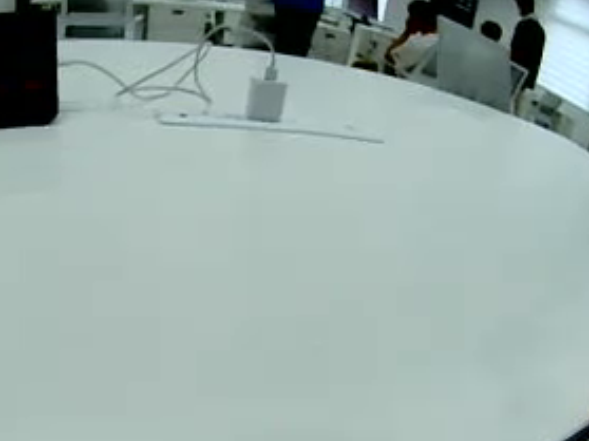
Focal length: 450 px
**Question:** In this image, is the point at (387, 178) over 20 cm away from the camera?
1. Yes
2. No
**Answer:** 1

